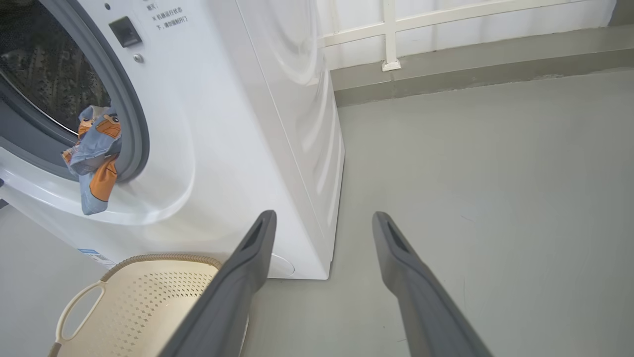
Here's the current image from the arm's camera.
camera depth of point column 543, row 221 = 41.6 cm
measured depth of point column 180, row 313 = 48.0 cm
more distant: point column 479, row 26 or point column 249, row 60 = Point column 479, row 26
